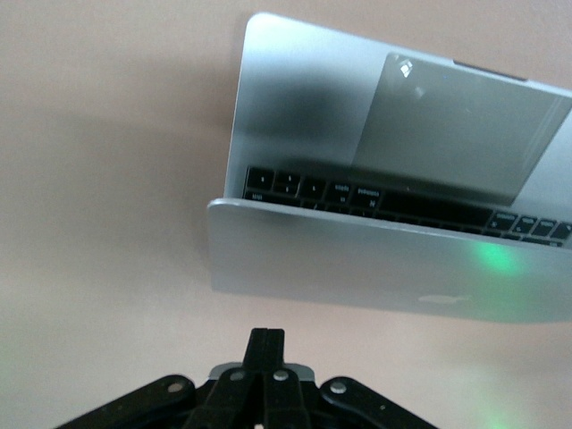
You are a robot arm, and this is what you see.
**Question:** Which is farther from the spot the photo was taken from, the spot at pixel (71, 53) or the spot at pixel (558, 333)?
**Answer:** Looks like the spot at pixel (558, 333).

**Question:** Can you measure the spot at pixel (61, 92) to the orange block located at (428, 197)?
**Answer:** I can't tell, because I don't see any orange block.

**Question:** Point to a black keyboard, then give the depth in m.
**Answer:** (376, 201), 0.259m

**Question:** Depth-wise, which is further back, the spot at pixel (418, 155) or the spot at pixel (147, 36)?
**Answer:** My answer is the spot at pixel (418, 155).

